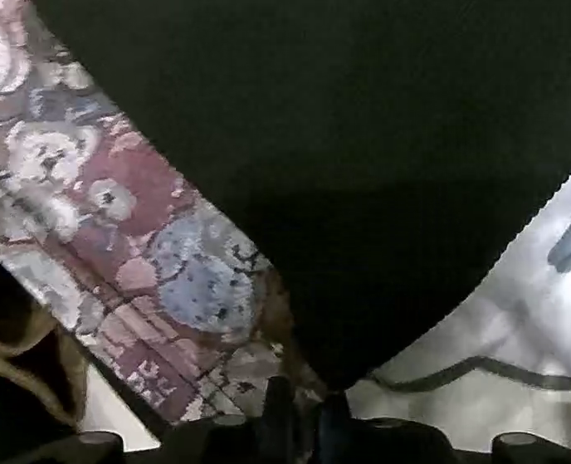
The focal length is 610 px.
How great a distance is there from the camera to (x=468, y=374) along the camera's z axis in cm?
15.1

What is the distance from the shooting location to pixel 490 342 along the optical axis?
5.82 inches

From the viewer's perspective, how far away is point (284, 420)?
4.07 inches

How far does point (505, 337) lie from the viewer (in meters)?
0.146

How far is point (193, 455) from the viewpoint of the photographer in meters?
0.087

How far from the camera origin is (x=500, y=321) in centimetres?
14.7

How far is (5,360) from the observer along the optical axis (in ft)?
0.668
